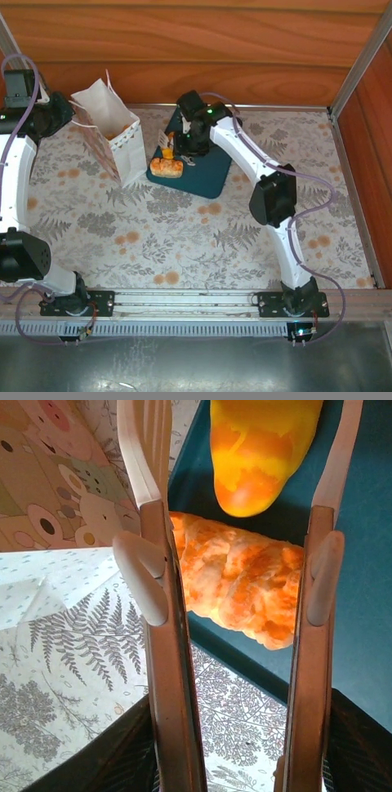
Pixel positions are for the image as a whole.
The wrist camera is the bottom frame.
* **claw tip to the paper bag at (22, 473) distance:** 15.6 cm
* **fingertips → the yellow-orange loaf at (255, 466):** 12.5 cm
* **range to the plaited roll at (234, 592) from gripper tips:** 8.1 cm
